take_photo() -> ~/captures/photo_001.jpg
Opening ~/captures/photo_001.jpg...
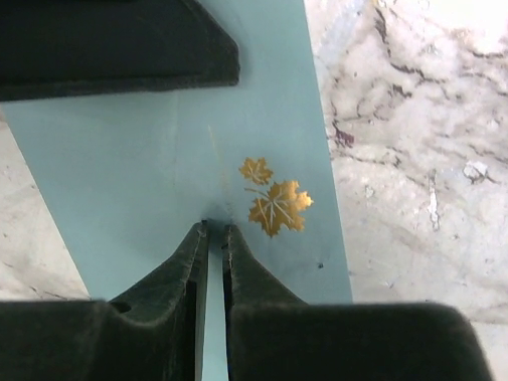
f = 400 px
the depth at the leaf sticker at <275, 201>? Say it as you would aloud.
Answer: Six inches
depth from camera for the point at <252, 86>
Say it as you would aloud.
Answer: Five inches
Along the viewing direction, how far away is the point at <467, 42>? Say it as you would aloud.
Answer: Five inches
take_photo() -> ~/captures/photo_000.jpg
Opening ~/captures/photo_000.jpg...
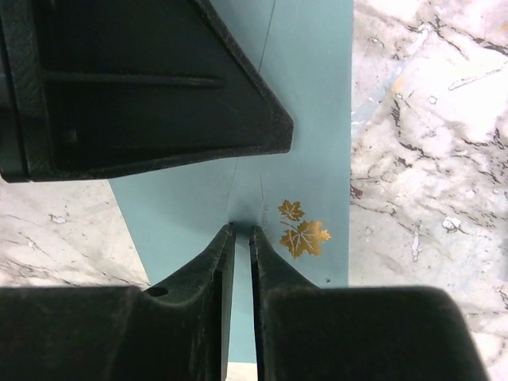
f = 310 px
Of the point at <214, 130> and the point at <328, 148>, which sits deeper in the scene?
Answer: The point at <328, 148>
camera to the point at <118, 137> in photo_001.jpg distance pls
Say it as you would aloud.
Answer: Five inches
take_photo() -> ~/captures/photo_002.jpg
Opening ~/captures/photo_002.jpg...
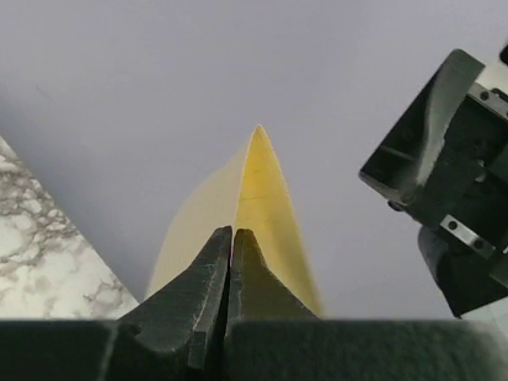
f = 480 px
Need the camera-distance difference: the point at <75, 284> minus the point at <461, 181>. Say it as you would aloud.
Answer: Fourteen inches
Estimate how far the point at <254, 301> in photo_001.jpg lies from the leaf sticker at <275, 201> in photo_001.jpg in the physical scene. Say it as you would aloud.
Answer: Three inches
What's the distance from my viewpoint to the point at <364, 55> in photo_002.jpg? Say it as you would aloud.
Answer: Twenty-six inches
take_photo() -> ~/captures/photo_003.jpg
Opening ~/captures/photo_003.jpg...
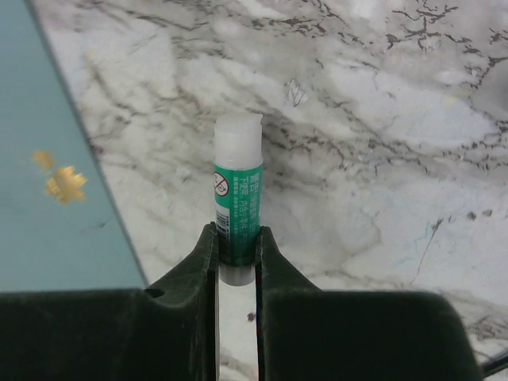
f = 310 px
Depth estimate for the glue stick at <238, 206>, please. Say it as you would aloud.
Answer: Five inches
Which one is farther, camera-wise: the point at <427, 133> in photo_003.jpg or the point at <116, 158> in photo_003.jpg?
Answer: The point at <116, 158> in photo_003.jpg
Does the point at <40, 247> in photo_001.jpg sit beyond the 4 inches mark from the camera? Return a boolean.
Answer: True
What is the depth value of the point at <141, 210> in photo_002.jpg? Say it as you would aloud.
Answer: Thirty inches
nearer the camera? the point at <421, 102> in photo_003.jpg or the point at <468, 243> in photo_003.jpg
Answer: The point at <421, 102> in photo_003.jpg
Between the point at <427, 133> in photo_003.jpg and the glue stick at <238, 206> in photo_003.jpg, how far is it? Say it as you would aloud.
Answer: Four inches
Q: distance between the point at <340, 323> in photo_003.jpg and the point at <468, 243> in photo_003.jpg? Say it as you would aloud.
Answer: Seven inches
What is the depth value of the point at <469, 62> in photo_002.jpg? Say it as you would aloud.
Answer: Eleven inches
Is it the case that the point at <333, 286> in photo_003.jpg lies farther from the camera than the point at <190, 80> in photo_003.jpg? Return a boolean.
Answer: True
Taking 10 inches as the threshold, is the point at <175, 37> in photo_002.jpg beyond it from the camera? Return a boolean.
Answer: True
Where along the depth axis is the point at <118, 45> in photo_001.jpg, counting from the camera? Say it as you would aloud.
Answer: Four inches
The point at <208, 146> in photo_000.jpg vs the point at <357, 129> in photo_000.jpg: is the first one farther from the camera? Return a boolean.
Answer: False
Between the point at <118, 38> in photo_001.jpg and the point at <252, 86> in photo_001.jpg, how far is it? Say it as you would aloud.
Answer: Two inches
